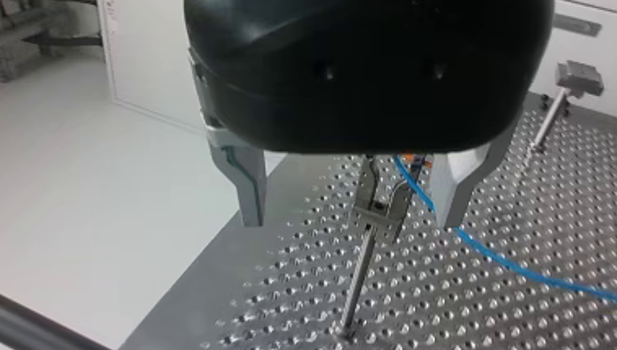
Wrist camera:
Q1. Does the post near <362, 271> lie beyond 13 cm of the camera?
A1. Yes

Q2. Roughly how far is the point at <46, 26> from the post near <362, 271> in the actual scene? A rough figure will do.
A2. 200 cm

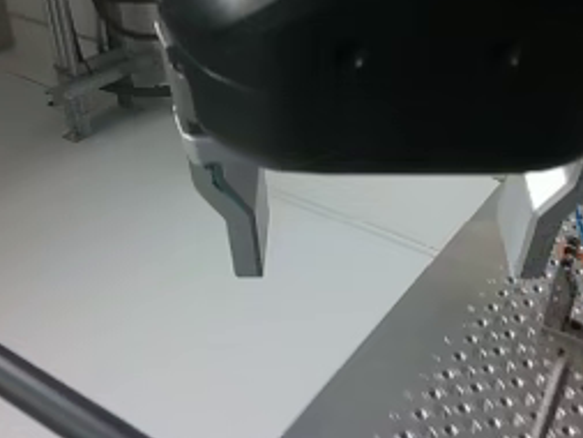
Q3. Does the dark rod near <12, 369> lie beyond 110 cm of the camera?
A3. No

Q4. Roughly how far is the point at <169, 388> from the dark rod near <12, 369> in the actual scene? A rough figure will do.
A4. 90 cm

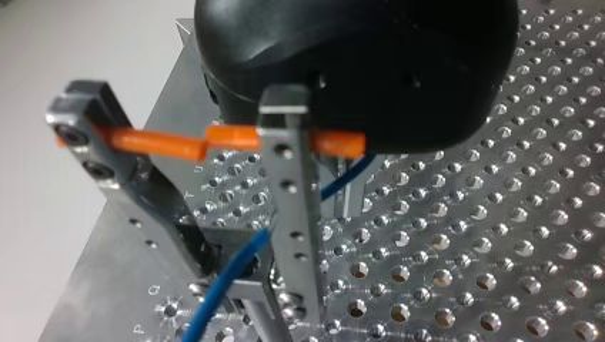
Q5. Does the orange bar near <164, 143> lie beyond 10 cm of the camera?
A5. No

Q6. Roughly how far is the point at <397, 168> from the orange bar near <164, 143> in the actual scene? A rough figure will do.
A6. 21 cm

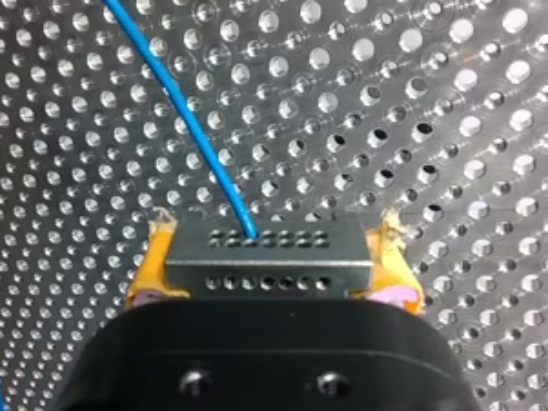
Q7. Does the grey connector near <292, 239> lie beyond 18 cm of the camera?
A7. No

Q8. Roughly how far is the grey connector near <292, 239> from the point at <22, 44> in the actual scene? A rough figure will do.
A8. 25 cm

